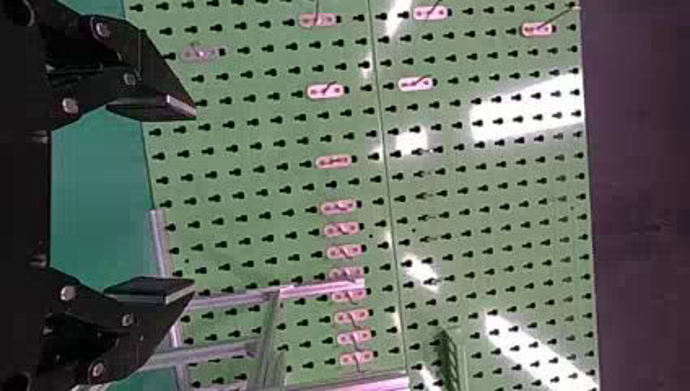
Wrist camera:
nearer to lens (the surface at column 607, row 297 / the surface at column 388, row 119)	The surface at column 388, row 119
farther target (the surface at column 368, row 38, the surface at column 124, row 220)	The surface at column 368, row 38
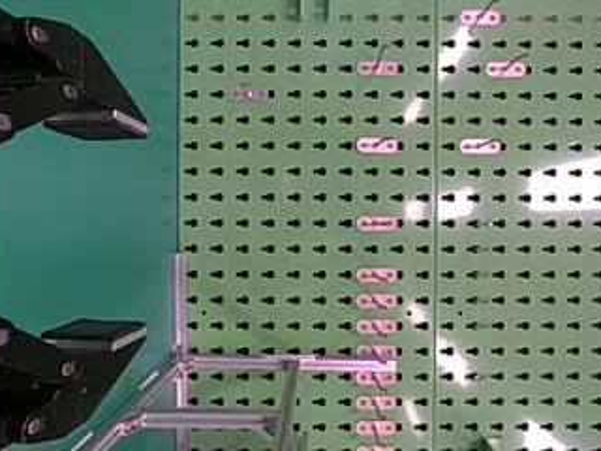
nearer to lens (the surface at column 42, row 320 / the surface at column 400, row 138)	The surface at column 42, row 320
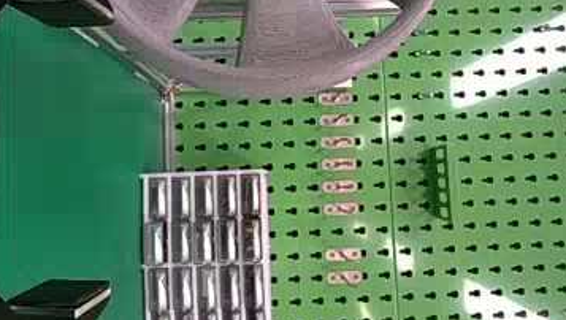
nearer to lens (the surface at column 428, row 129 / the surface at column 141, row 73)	The surface at column 141, row 73
